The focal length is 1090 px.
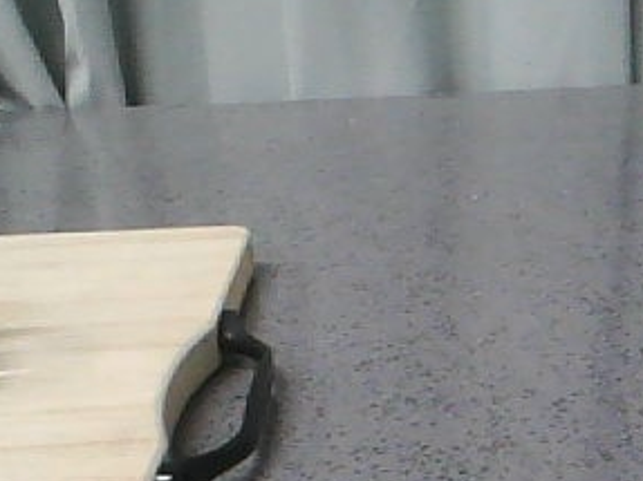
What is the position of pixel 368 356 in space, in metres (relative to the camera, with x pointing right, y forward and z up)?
(0.016, 0.374, -0.040)

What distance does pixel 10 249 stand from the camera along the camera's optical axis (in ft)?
1.489

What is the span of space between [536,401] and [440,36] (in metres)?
0.461

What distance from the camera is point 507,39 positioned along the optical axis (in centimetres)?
74.7

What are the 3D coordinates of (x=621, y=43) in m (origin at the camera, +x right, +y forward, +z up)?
(0.199, 0.727, 0.131)

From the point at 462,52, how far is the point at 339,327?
40.4 centimetres

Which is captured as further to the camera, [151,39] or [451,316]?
[151,39]

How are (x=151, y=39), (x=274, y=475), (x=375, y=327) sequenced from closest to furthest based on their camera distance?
(x=274, y=475)
(x=375, y=327)
(x=151, y=39)

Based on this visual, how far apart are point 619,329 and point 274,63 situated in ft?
1.453

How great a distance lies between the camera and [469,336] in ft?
1.255

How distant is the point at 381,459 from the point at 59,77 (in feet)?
1.760

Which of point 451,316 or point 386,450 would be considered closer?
point 386,450

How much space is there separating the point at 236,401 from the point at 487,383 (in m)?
0.080

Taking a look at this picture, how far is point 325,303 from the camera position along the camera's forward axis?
1.386ft

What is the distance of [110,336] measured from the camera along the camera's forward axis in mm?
362

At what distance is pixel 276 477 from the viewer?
30.5 cm

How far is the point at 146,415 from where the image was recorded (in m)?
0.306

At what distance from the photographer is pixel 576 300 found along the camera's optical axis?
0.404 meters

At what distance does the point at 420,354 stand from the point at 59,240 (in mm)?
168

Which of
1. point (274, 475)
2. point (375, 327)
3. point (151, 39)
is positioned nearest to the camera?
point (274, 475)

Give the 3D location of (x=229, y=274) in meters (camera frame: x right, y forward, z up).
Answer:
(-0.033, 0.408, -0.013)

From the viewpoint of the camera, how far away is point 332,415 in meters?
0.336
